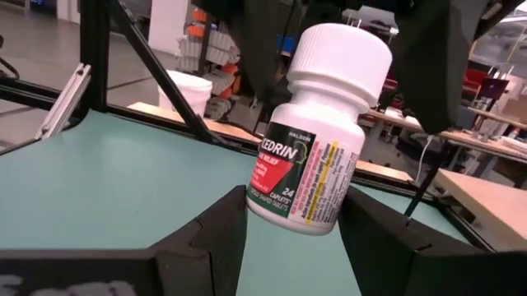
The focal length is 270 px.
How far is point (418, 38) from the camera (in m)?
0.121
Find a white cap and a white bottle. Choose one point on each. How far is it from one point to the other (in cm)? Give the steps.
White cap: at (342, 57), depth ≈ 8.4 cm
White bottle: at (311, 143), depth ≈ 8.4 cm
Gap across the image ≈ 2.9 cm
Depth gap = 8.4 − 8.4 = 0.0 cm
Straight-line distance = √(gap across the image² + depth gap²) = √(2.9² + 0.0²) = 2.9 cm
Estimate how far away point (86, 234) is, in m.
0.270
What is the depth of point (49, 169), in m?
0.344
